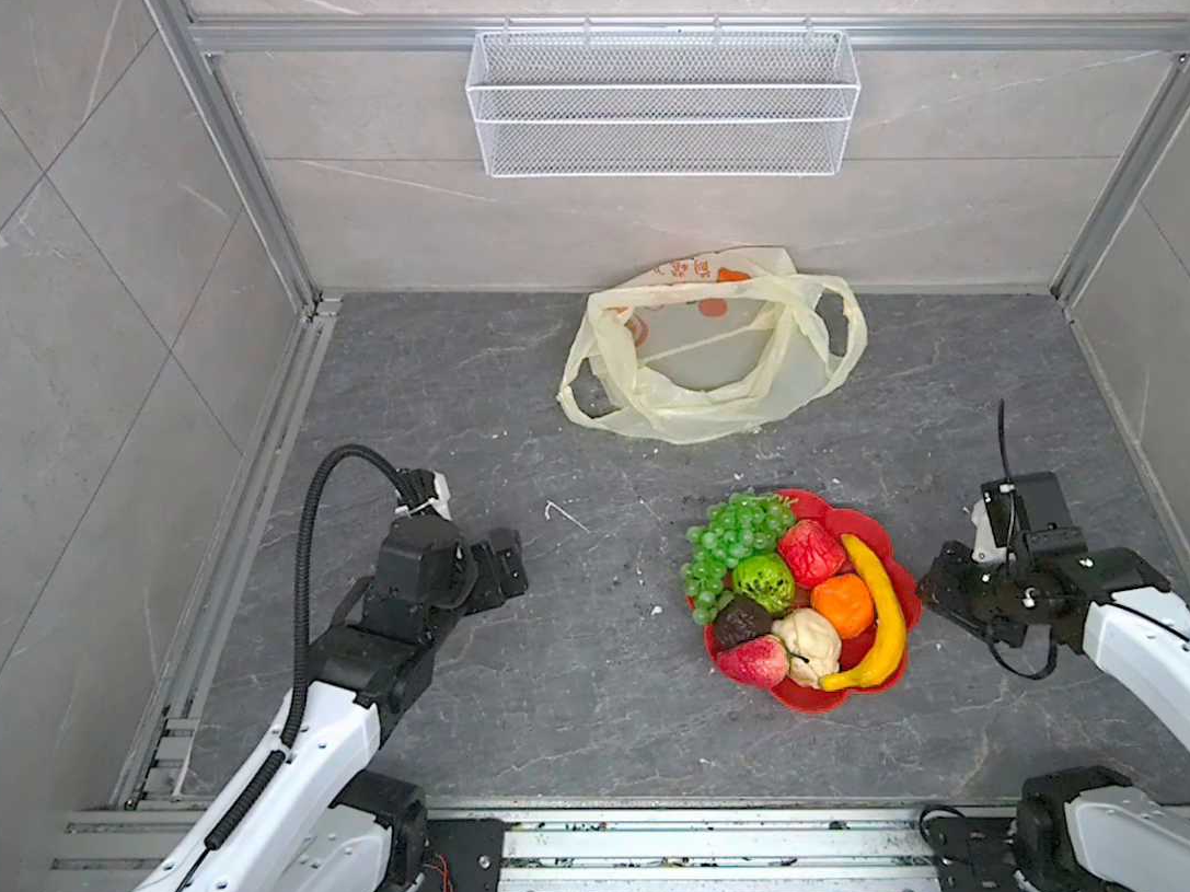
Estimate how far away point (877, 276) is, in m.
1.26
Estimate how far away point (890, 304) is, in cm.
122.3
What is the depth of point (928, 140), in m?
1.06
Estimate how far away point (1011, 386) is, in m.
1.12
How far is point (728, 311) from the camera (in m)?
1.20
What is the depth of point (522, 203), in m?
1.14
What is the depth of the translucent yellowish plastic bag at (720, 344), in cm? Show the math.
True size ≈ 37.7 cm
Endpoints: (577, 344), (862, 344)
Size in the image = 862 - 577 = 285 px
Focal length ≈ 800 px
Distance from the camera = focal length · true size / size in the image = 800 · 37.7 / 285 = 105.8 cm
